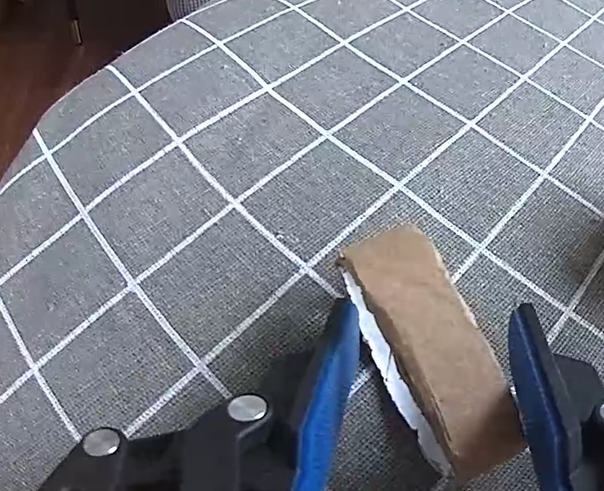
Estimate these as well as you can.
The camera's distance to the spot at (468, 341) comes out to 0.092m.
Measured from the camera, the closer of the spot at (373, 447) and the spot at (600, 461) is the spot at (600, 461).
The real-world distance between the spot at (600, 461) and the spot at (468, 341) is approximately 0.036m.
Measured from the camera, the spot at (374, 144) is 0.166m away.
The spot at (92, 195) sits 0.158m from the camera.
